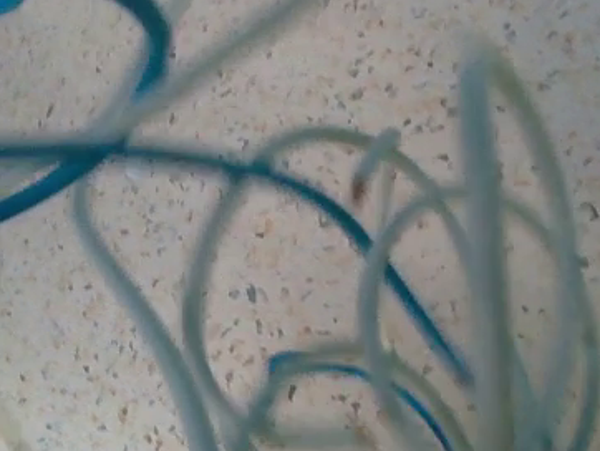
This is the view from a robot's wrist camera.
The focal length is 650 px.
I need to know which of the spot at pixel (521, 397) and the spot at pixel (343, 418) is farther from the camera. spot at pixel (343, 418)
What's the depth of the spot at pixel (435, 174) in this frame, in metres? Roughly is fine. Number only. 0.15
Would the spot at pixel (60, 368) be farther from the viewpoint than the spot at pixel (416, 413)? Yes
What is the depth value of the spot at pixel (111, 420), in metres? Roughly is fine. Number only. 0.18
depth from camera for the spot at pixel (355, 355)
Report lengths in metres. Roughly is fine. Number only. 0.14
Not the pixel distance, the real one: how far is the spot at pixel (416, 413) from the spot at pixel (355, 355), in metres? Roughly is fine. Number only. 0.02
